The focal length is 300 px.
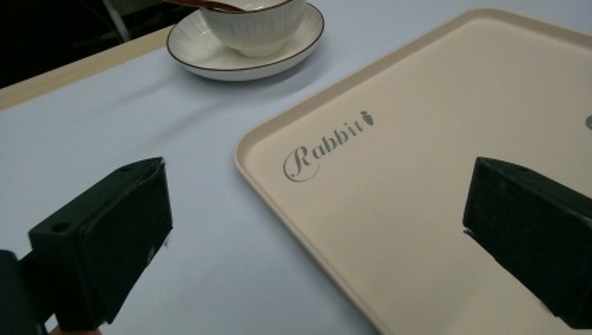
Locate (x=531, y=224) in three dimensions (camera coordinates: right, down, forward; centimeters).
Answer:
(5.6, 1.3, 7.2)

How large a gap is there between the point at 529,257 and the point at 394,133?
0.197 m

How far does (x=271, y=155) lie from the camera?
0.256 metres

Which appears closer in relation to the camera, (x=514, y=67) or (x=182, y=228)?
(x=182, y=228)

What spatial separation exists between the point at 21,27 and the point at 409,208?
1.845 metres

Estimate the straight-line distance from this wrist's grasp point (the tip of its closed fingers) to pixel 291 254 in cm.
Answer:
10.7

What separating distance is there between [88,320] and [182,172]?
202mm

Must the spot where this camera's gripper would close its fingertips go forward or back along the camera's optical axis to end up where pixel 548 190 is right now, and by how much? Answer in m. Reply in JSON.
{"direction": "back", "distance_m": 0.040}

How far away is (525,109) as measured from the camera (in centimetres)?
27.1

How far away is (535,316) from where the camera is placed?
0.167m

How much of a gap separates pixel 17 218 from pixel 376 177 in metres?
0.282

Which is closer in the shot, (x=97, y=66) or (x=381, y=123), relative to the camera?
(x=381, y=123)

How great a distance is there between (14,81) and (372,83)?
1.993 metres

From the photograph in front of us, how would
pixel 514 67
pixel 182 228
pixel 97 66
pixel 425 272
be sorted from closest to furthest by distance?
pixel 425 272 → pixel 182 228 → pixel 514 67 → pixel 97 66

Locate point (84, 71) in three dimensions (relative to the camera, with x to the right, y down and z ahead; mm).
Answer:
(-291, -132, 413)

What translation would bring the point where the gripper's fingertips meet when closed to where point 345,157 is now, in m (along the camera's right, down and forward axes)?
(0.031, -0.011, 0.137)

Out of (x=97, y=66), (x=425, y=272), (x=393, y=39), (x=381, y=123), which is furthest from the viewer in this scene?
(x=97, y=66)

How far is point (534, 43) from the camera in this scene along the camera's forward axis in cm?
33.7

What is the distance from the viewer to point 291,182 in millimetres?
237

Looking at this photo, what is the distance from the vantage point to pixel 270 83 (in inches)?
12.75

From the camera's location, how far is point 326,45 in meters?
0.363

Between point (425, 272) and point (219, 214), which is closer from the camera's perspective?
point (425, 272)

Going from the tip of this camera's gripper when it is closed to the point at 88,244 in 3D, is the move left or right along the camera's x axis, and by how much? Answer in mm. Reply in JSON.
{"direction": "left", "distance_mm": 50}

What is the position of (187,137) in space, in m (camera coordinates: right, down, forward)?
(-0.100, -0.028, 0.280)

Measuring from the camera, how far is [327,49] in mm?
358

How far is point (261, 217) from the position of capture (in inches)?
8.72

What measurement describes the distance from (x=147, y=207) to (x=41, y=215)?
0.227 meters
